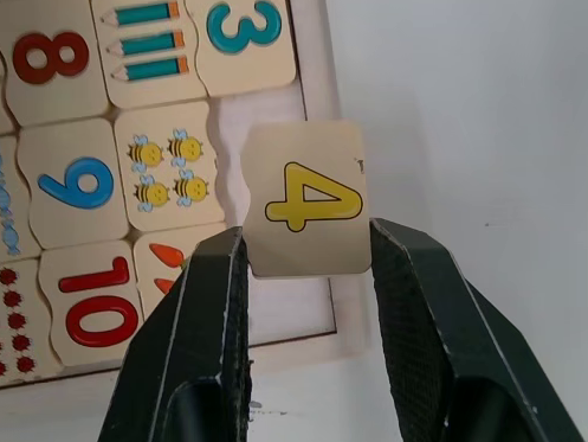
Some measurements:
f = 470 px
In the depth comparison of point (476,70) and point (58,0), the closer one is point (58,0).
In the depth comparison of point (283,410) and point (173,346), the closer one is point (173,346).
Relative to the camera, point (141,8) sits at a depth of 125 mm.
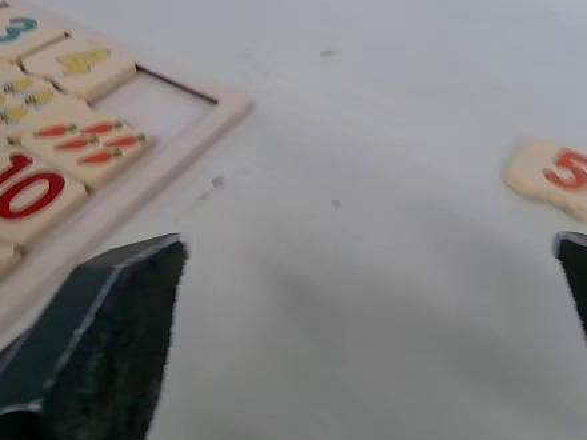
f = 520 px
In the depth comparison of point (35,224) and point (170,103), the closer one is point (35,224).
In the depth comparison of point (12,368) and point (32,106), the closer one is point (12,368).
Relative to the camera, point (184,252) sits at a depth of 103 mm.
